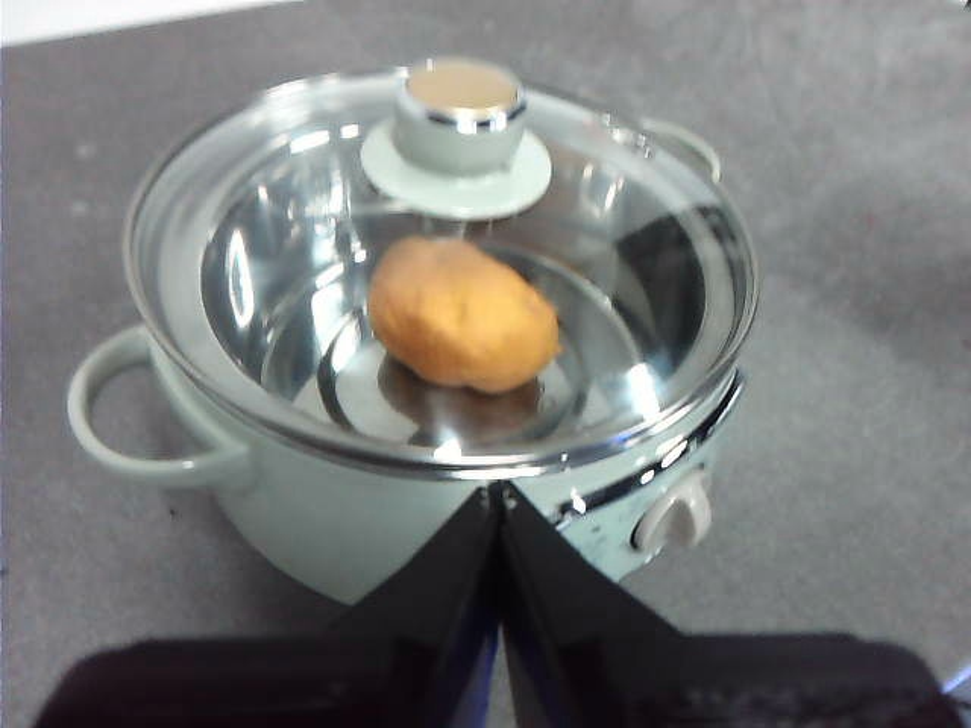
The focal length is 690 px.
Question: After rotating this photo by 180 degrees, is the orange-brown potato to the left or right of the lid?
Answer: Left

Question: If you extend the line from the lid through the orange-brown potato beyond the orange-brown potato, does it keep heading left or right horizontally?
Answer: Right

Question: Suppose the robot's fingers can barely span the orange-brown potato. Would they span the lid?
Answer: No

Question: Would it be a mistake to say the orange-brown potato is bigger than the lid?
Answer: Yes

